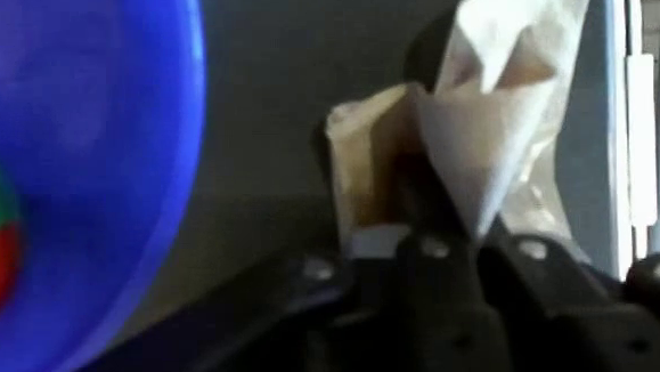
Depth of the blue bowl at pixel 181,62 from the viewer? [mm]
As far as I can tell, the blue bowl at pixel 181,62 is 122 millimetres from the camera.
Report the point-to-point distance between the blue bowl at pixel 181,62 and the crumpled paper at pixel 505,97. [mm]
The crumpled paper at pixel 505,97 lies at a distance from the blue bowl at pixel 181,62 of about 53 millimetres.
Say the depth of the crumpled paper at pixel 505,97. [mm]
The depth at the crumpled paper at pixel 505,97 is 137 millimetres.
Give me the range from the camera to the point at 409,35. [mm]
The point at 409,35 sits 163 millimetres from the camera.
